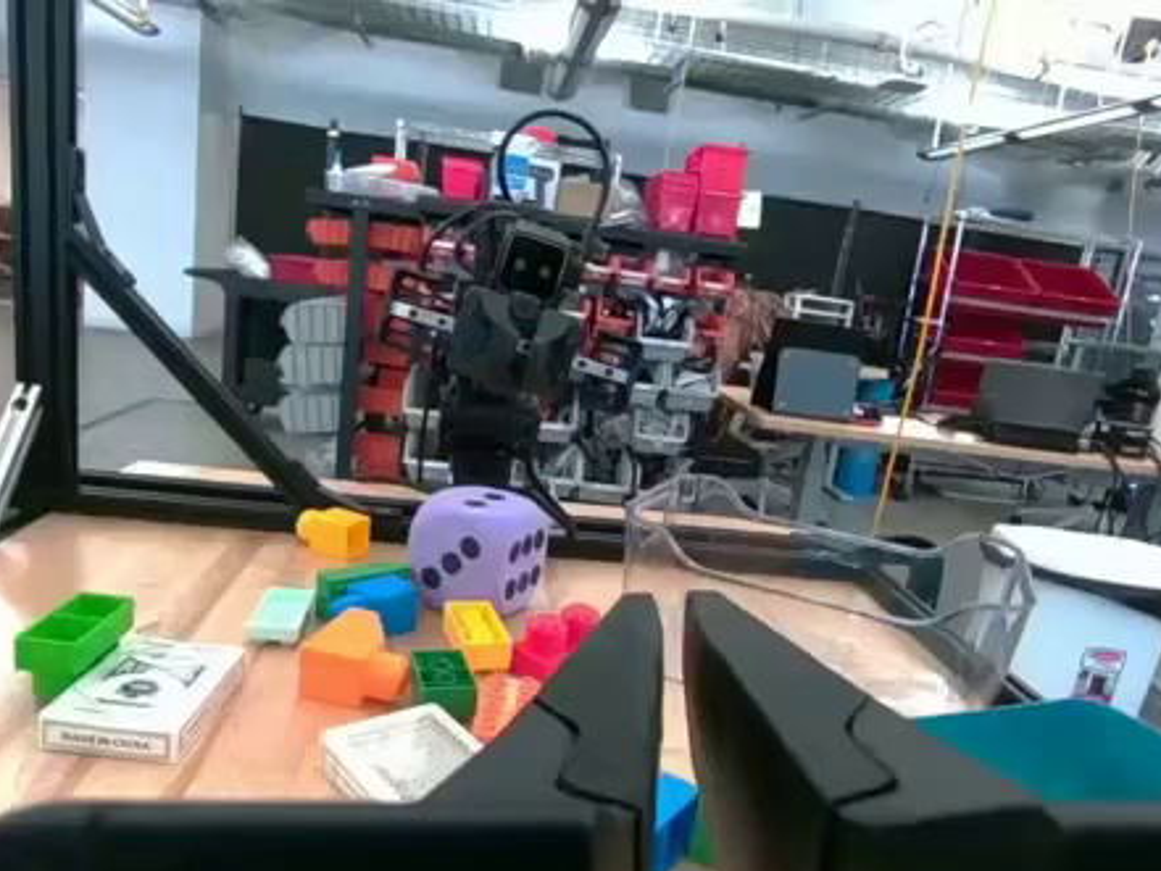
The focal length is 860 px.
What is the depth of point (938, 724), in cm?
41.7
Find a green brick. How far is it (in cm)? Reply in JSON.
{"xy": [440, 674], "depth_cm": 48.8}
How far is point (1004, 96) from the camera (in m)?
4.722
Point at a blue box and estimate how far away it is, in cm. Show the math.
Position in the image: (680, 827)
Opposite edges: (672, 868), (678, 778)
Span in the image = √((678 − 672)² + (868 − 778)²) = 90 px
Physical span ≈ 3.9 cm
Distance = focal length × physical span ÷ span in the image = 860 × 3.9 ÷ 90 = 37.3 cm
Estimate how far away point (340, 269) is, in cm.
272.4
